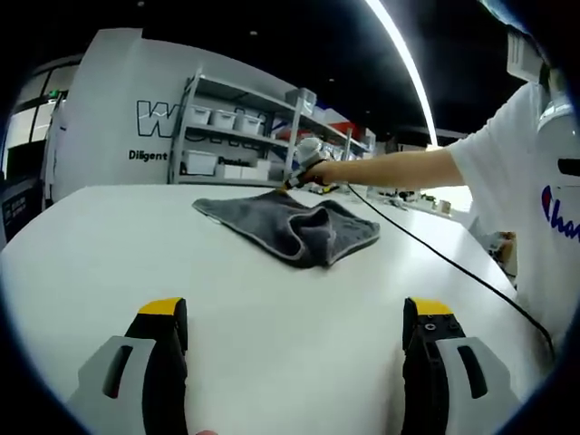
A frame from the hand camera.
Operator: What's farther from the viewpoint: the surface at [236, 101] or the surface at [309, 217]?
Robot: the surface at [236, 101]
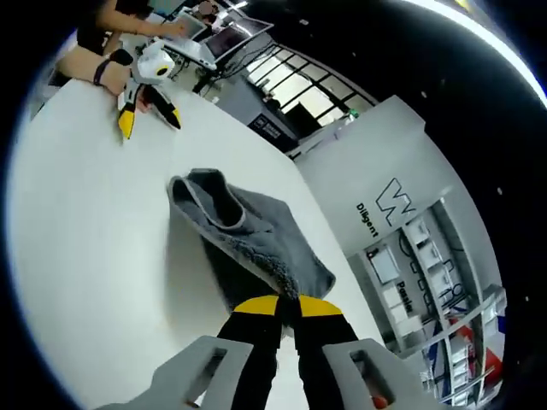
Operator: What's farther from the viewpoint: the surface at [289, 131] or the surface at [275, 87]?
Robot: the surface at [275, 87]
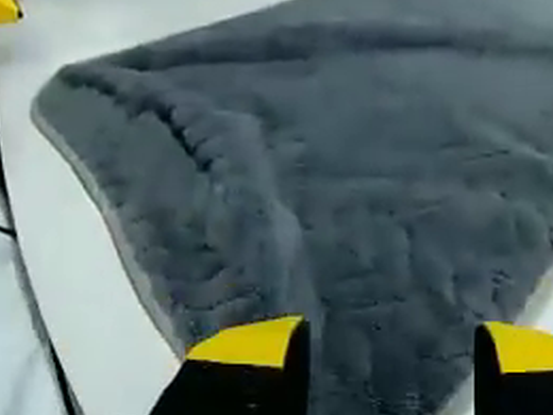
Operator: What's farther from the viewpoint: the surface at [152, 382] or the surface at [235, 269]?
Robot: the surface at [235, 269]
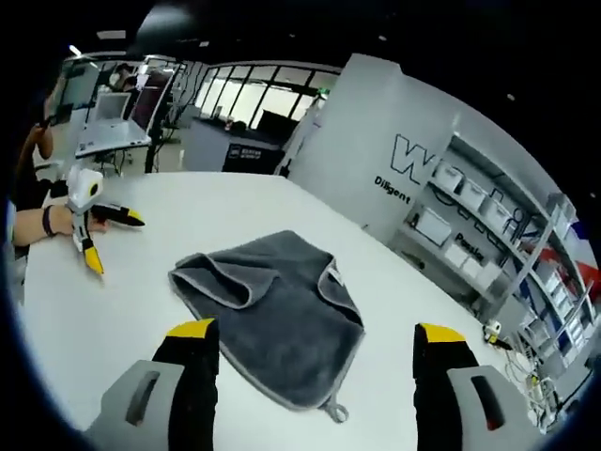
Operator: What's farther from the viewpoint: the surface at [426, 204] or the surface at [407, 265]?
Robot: the surface at [426, 204]
